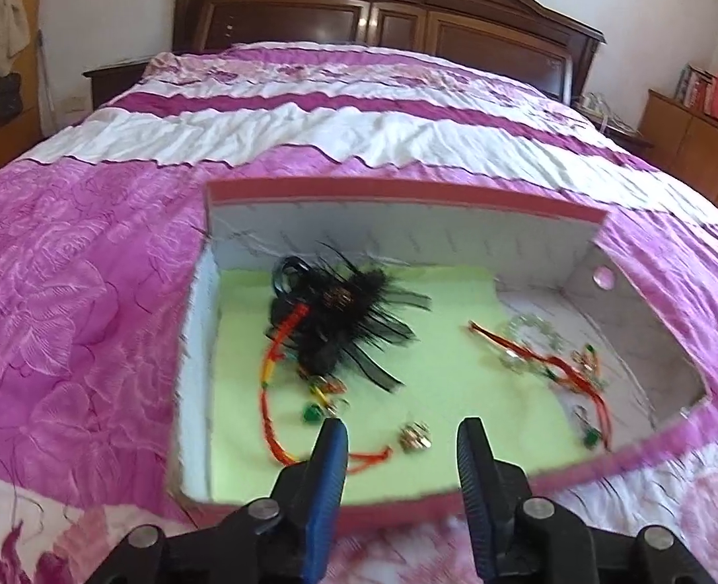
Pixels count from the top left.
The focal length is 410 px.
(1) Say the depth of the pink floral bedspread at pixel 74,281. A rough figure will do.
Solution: The pink floral bedspread at pixel 74,281 sits about 9 inches away.
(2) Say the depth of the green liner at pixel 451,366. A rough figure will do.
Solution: The green liner at pixel 451,366 sits about 9 inches away.
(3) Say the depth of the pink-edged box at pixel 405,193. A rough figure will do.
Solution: The pink-edged box at pixel 405,193 sits about 9 inches away.
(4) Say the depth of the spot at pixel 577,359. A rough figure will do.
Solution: The spot at pixel 577,359 sits about 10 inches away.
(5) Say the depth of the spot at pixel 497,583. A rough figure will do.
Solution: The spot at pixel 497,583 sits about 2 inches away.
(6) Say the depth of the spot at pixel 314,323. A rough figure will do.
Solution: The spot at pixel 314,323 sits about 8 inches away.
